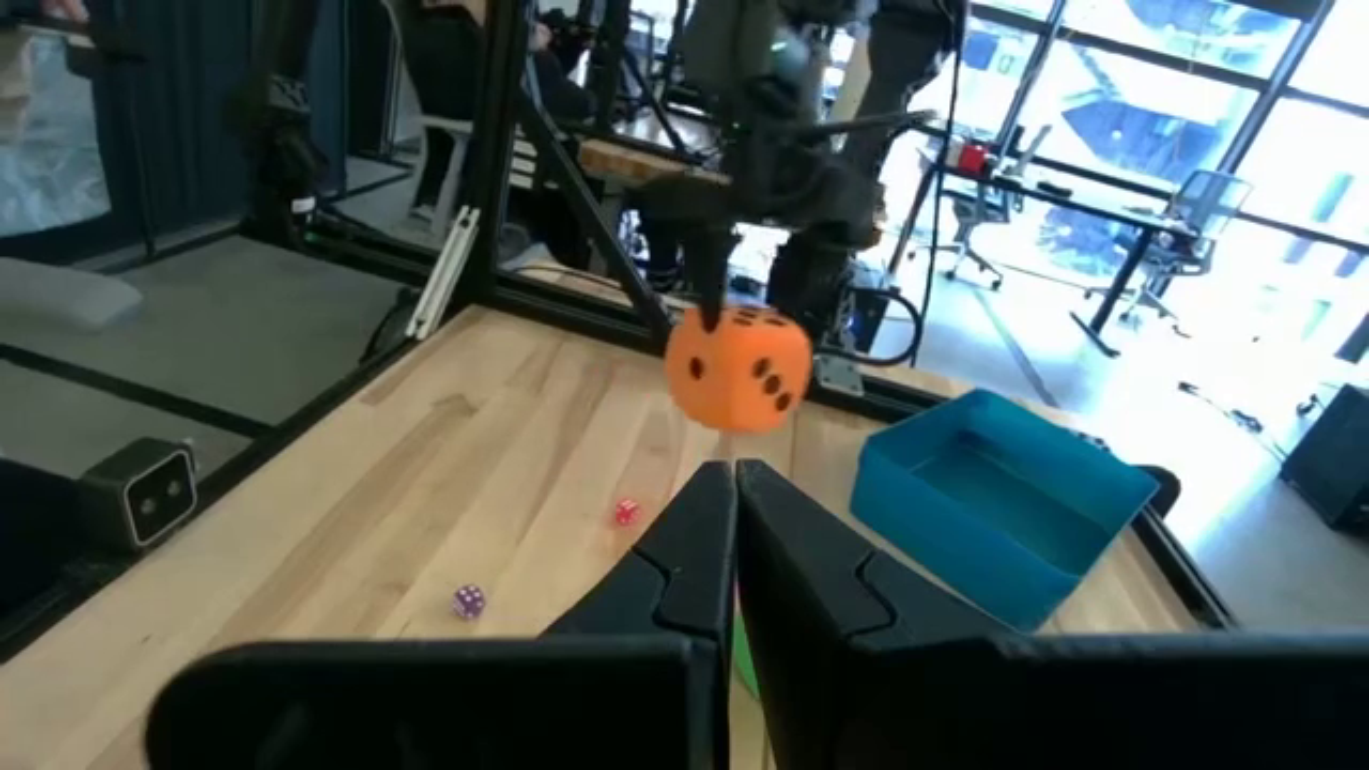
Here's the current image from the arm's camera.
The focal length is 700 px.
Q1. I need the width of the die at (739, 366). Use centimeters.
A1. Close to 10.6 centimeters.

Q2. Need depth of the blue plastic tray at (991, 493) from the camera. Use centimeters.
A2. Roughly 68.7 centimeters.

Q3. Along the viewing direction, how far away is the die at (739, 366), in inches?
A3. The depth is 18.9 inches.

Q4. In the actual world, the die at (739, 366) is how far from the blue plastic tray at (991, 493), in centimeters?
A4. My estimate is 36.0 centimeters.

